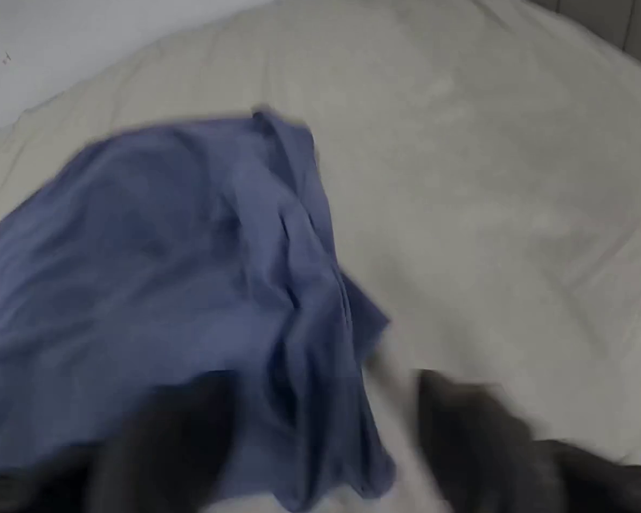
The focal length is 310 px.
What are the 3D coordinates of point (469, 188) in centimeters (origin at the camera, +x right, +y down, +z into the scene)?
(10.4, -4.6, 19.3)

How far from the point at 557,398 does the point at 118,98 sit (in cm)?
65.8

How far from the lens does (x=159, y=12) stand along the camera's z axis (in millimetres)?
718

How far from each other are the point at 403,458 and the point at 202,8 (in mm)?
1199

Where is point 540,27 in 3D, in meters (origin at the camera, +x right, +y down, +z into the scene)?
(0.360, -0.369, 0.316)

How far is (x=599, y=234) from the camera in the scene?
0.151m

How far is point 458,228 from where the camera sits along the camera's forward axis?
17.8 cm

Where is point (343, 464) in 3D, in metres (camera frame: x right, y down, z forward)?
(0.011, 0.108, 0.137)

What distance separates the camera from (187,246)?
24.1cm

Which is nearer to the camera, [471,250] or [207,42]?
[471,250]

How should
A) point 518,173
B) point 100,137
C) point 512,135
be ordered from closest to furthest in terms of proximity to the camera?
1. point 518,173
2. point 512,135
3. point 100,137

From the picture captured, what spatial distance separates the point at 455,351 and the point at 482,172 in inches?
5.29

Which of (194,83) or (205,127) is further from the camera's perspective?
(194,83)

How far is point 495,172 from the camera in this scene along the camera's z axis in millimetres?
198

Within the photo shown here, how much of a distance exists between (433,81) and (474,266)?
222 mm

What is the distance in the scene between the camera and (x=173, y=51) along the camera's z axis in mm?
531

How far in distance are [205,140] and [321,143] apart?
0.331 feet

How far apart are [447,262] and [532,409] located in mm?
95

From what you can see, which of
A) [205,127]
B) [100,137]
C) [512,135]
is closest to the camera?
[512,135]

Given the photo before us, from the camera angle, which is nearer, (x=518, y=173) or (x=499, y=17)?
(x=518, y=173)

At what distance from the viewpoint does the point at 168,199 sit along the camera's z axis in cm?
23.7

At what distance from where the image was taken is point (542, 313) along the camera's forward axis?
0.141 metres

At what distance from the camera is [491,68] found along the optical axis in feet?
0.903
